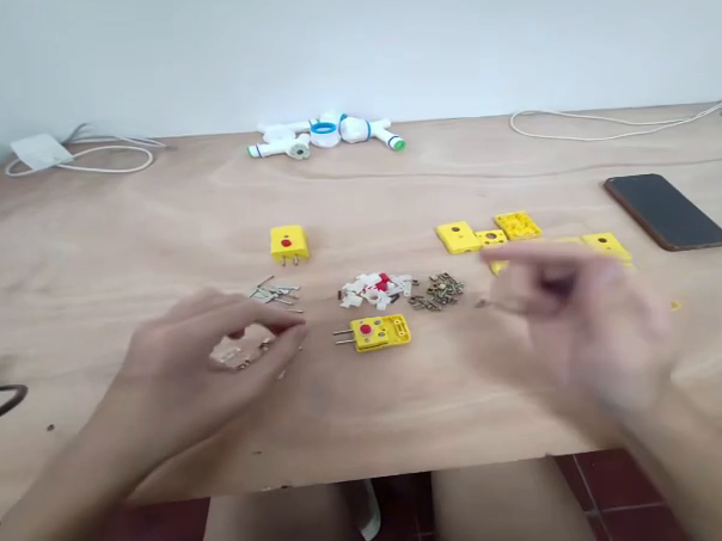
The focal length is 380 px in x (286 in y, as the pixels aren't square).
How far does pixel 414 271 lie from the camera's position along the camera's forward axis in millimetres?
375

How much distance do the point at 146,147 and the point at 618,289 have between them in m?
0.625

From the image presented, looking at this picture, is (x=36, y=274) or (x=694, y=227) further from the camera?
(x=36, y=274)

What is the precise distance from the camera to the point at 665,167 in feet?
1.517

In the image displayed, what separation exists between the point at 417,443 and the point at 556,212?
0.349m

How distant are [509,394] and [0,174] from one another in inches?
28.11

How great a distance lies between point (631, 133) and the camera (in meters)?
0.531

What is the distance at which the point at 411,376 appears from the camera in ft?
0.990

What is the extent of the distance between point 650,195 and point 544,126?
0.758ft

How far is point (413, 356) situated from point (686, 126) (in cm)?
62.6

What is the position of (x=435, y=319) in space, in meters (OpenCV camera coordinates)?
(0.069, 0.060, 0.335)

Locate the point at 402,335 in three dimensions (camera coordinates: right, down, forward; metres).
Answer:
(0.037, 0.074, 0.320)

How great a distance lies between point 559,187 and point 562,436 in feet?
1.210

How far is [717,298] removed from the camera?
1.065ft

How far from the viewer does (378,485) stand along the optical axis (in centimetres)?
90.2

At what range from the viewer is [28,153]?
1.787 ft

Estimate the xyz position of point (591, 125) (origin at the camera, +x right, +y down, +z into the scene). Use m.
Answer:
(0.354, -0.292, 0.552)

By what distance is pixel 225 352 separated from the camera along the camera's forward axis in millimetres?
332

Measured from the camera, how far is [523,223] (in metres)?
0.403
